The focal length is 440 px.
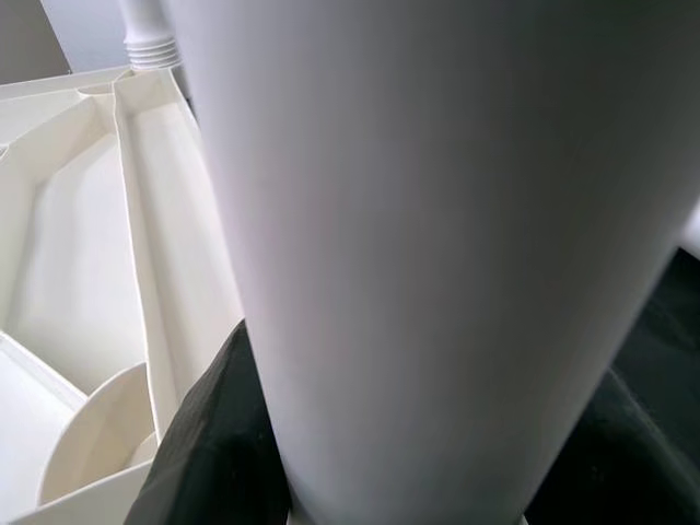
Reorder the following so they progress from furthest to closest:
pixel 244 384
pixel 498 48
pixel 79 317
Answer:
1. pixel 79 317
2. pixel 244 384
3. pixel 498 48

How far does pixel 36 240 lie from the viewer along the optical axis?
266 millimetres

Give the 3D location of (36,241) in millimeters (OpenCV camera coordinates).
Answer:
(-187, -9, 265)

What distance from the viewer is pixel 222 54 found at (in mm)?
42

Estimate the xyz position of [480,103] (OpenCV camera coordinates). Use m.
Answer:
(0.011, -0.013, 0.038)

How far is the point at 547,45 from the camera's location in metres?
0.04

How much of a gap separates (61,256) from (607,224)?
28.1cm

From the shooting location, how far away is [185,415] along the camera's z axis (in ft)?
0.20

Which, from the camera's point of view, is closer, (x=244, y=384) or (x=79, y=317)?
(x=244, y=384)

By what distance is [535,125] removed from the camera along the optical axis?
3.8 cm

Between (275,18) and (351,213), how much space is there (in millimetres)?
19

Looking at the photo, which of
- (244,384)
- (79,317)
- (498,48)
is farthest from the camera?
(79,317)

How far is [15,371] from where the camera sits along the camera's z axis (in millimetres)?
174

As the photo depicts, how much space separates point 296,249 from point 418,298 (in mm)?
14

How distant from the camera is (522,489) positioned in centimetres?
6.0

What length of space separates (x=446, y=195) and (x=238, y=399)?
40 millimetres

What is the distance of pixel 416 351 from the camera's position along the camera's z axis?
0.165 ft

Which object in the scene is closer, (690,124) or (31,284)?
(690,124)

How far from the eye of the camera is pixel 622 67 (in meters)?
0.04

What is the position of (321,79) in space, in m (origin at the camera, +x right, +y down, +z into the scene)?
(-0.002, -0.016, 0.039)

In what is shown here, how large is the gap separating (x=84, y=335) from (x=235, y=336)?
0.15 m
